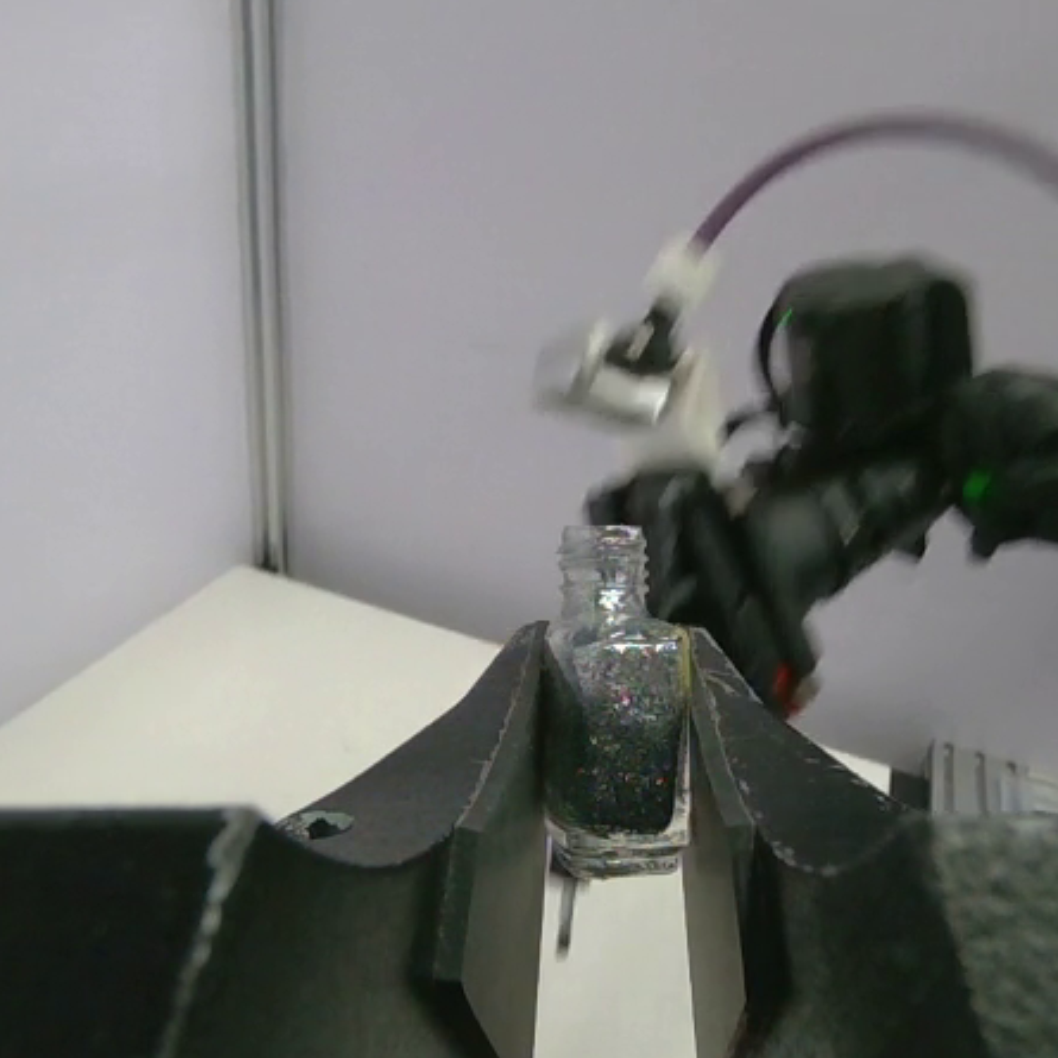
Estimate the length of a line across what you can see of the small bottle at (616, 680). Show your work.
True size ≈ 4.6 cm
Edges: (616, 529), (616, 876)
Size in the image = 876 - 529 = 347 px
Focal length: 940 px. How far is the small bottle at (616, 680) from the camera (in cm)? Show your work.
Depth = focal length * true size / size in the image = 940 * 4.6 / 347 = 12.5 cm
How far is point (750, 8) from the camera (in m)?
0.68
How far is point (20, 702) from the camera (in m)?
0.75
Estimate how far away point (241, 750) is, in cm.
75.8
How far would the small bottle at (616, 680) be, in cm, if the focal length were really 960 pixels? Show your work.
Depth = focal length * true size / size in the image = 960 * 4.6 / 347 = 12.7 cm
